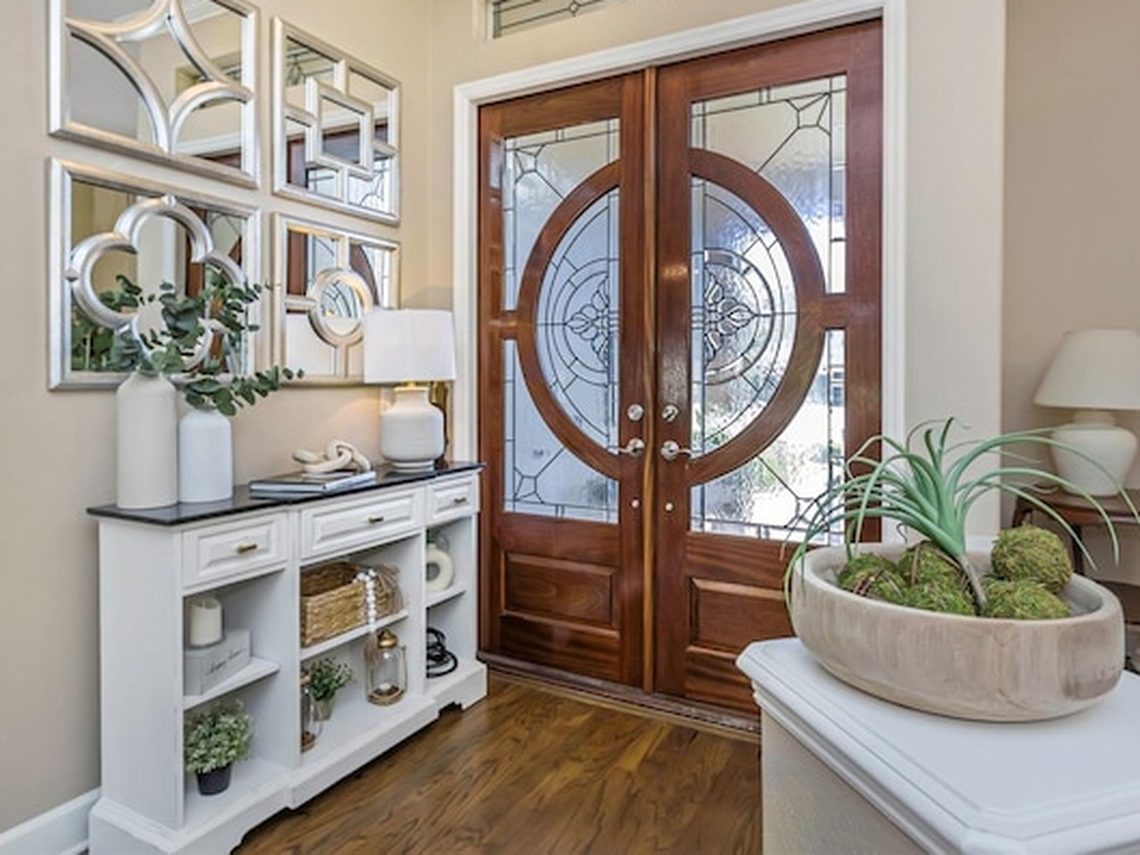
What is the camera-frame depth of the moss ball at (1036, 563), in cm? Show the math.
Edge pixels: (991, 551), (1073, 573)
Real span parallel to the image plane ≈ 9.9 cm
Span in pixels = √((1073 − 991)² + (573 − 551)²) = 85 px
Focal length ≈ 670 px
Depth = focal length × real span / span in pixels = 670 × 9.9 / 85 = 78.0 cm
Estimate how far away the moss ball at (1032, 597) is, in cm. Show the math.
Edge pixels: (986, 602), (1069, 606)
Real span parallel to the image plane ≈ 8.5 cm
Span in pixels = √((1069 − 986)² + (606 − 602)²) = 83 px
Depth = focal length × real span / span in pixels = 670 × 8.5 / 83 = 68.6 cm
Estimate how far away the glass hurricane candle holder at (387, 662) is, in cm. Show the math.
Edge pixels: (390, 629), (386, 705)
Real span parallel to the image plane ≈ 27.1 cm
Span in pixels = √((390 − 386)² + (705 − 629)²) = 76 px
Depth = focal length × real span / span in pixels = 670 × 27.1 / 76 = 238.9 cm
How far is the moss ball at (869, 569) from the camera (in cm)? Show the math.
Edge pixels: (840, 587), (891, 561)
Real span parallel to the image plane ≈ 7.0 cm
Span in pixels = √((891 − 840)² + (587 − 561)²) = 57 px
Depth = focal length × real span / span in pixels = 670 × 7.0 / 57 = 82.3 cm
